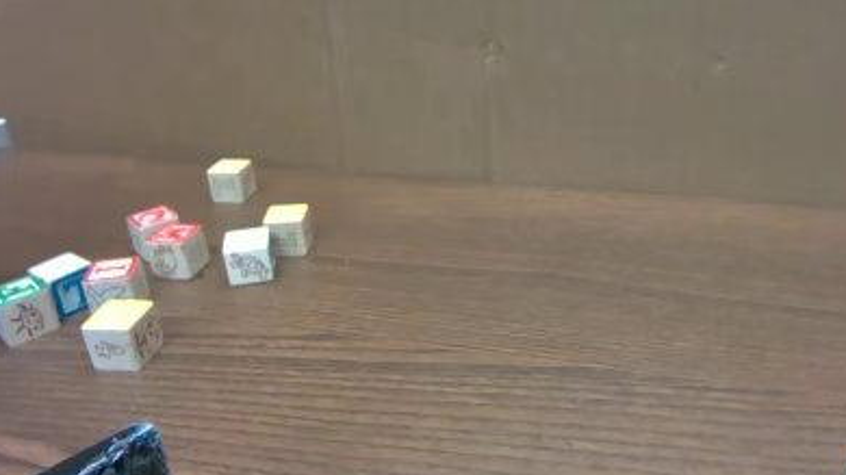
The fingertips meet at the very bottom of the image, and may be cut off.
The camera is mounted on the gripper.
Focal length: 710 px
Tell me how much farther the gripper must advance to line up with the pale block near column 122, row 330. [centimeters] Roughly is fine. Answer in a sentence. It's 26 cm.
Q: lateral offset of the pale block near column 122, row 330 from the end effector's fingertips. [centimeters] Roughly is fine. Answer in a sentence. My estimate is 22 cm to the left.
